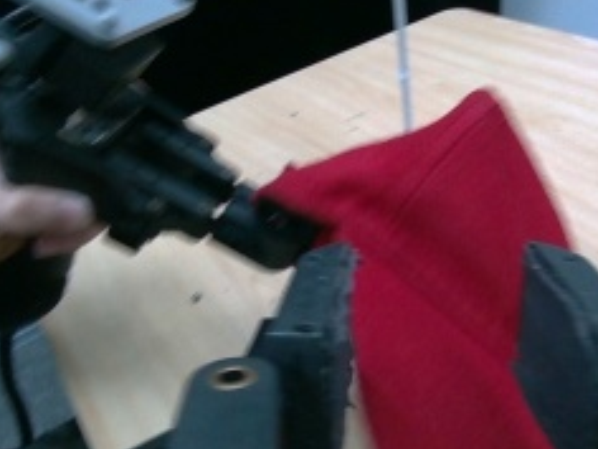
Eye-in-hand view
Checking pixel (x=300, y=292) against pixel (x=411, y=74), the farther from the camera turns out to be pixel (x=411, y=74).
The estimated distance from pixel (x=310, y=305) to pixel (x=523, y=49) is 598mm.
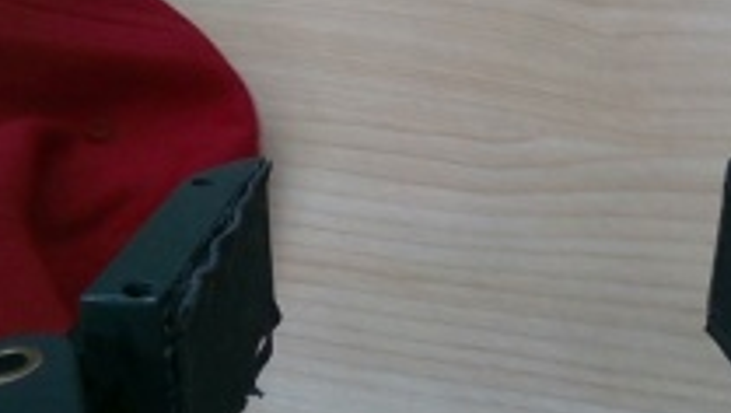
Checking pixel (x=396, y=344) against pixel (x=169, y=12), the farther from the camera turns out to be pixel (x=169, y=12).
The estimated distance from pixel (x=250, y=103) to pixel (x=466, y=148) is 62mm.
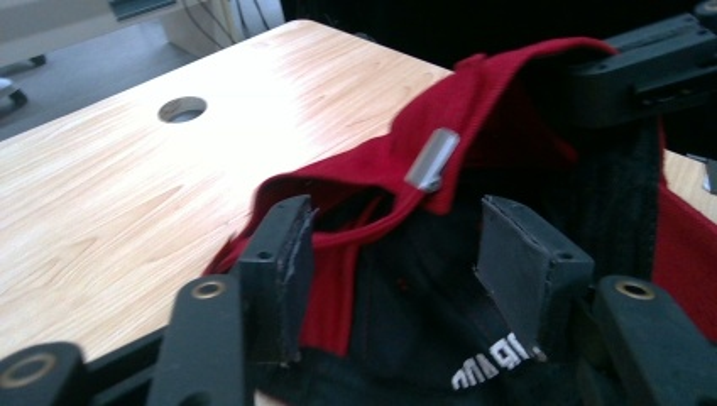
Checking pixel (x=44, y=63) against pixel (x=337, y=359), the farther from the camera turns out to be pixel (x=44, y=63).
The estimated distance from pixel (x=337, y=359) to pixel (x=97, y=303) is 163mm.
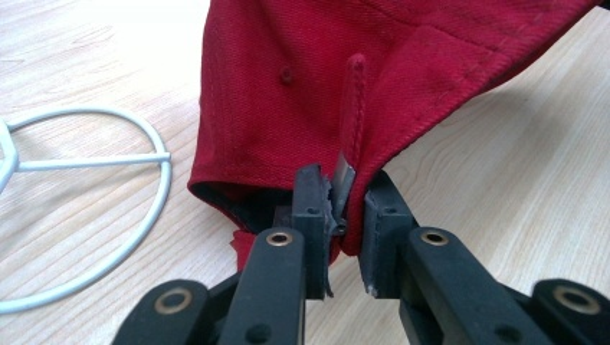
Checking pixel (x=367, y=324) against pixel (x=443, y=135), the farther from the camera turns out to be pixel (x=443, y=135).
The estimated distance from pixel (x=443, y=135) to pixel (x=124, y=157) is 212mm.
